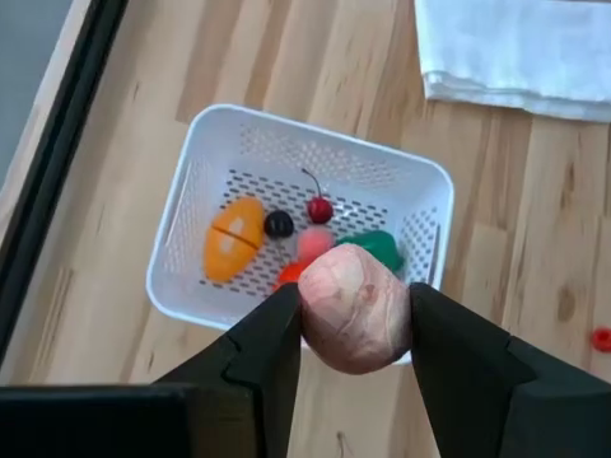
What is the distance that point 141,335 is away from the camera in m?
0.343

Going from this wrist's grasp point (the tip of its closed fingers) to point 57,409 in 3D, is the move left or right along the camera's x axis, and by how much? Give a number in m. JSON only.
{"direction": "left", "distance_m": 0.035}

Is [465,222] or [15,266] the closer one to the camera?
[15,266]

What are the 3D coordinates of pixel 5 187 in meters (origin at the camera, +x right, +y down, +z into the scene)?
(-0.244, -0.034, 0.345)

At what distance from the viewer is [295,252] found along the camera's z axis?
1.186 ft

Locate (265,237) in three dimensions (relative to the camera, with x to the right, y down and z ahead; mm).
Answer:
(-34, 7, 360)

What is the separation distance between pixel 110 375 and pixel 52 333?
0.056 m

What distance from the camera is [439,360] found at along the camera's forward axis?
0.081m

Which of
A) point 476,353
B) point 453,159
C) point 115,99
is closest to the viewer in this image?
point 476,353

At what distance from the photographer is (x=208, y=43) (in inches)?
15.07

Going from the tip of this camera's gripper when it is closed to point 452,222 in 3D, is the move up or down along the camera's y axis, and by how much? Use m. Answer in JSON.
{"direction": "up", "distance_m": 0.027}

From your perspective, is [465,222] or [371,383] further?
[465,222]

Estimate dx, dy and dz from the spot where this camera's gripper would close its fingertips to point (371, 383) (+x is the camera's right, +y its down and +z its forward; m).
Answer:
(0.043, 0.115, 0.248)

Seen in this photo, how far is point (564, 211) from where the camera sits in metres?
0.400

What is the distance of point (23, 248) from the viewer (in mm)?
334

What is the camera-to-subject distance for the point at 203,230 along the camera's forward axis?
340 millimetres

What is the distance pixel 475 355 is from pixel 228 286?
0.988 ft

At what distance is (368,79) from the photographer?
39.6 cm

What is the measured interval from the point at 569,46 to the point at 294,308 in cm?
47.4

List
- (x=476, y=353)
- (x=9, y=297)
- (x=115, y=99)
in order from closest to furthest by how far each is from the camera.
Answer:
(x=476, y=353) → (x=9, y=297) → (x=115, y=99)

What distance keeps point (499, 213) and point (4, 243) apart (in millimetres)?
430

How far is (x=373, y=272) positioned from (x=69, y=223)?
32.7 cm

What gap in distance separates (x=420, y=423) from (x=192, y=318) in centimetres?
22.7

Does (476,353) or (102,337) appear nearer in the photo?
(476,353)

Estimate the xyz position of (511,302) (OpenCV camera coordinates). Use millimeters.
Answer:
(196, 70, 381)

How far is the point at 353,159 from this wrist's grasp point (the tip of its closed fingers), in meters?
0.228

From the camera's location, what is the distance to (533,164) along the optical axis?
1.325 ft
